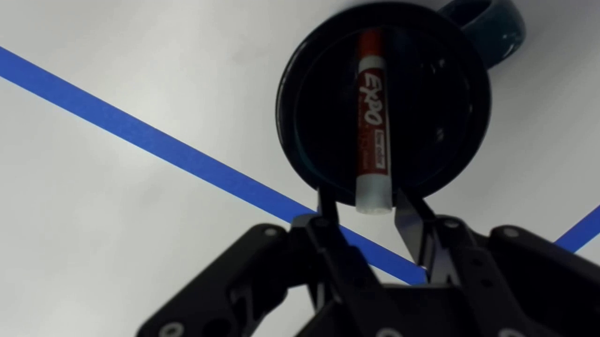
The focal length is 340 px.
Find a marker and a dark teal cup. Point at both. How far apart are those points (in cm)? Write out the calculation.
Marker: at (373, 116), depth ≈ 17.7 cm
Dark teal cup: at (480, 98), depth ≈ 16.3 cm
Offset in the image plane ≈ 4.8 cm
Depth offset = 17.7 − 16.3 = 1.4 cm
Total distance = √(offset in the image plane² + depth offset²) = √(4.8² + 1.4²) = 5.0 cm
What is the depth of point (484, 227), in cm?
30.2
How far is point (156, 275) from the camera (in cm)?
35.3
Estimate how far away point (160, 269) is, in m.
0.348
